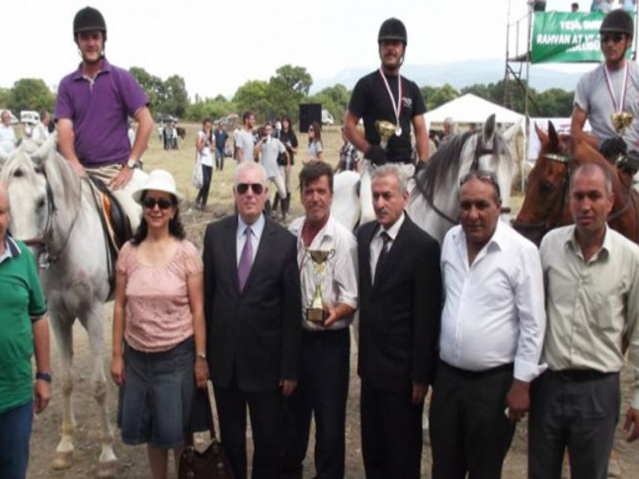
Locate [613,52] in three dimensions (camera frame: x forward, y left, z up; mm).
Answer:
(5647, -2396, 1521)

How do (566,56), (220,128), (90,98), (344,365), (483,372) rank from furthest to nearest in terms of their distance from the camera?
(220,128) → (566,56) → (90,98) → (344,365) → (483,372)

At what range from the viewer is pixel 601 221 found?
3215 mm

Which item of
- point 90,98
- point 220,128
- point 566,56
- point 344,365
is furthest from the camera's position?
point 220,128

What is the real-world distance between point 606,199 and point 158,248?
2330mm

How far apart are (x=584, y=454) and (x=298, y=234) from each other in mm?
1896

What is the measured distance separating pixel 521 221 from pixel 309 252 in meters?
2.02

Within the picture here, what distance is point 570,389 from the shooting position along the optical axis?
10.8 ft

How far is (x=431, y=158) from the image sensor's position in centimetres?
536

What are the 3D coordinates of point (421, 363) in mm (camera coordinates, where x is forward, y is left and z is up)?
(3581, -531, -650)

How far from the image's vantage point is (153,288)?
3.70 meters

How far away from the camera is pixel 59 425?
19.0 feet

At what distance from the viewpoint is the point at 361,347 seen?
383cm

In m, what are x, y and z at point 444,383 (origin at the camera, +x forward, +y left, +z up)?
(3.46, -0.63, -0.73)

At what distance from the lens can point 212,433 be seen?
3.91 m

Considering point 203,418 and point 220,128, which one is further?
point 220,128

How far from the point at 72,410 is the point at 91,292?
3.95 feet

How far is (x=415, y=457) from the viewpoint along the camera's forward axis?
376cm

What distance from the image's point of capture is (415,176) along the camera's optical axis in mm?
5563

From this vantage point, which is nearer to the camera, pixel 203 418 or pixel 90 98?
pixel 203 418

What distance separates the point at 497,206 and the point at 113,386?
15.2 feet

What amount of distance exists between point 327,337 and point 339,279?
14.0 inches

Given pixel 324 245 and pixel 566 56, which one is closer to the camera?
pixel 324 245
